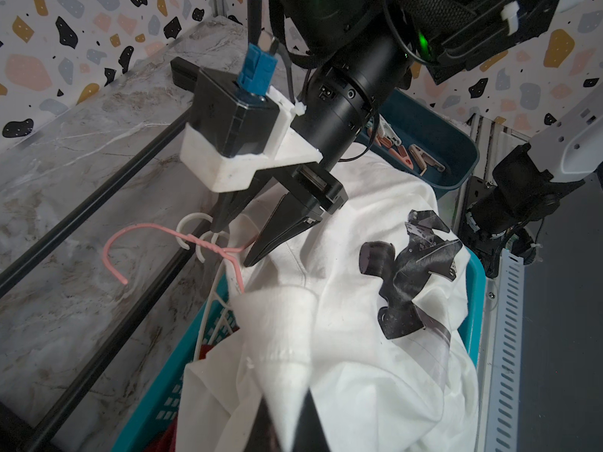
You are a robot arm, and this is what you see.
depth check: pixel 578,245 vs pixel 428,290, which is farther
pixel 578,245
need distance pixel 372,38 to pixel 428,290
20.0 cm
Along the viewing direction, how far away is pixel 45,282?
32.2 cm
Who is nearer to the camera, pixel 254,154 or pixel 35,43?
pixel 254,154
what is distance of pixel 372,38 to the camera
17.2 cm
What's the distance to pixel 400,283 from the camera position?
24.5 cm
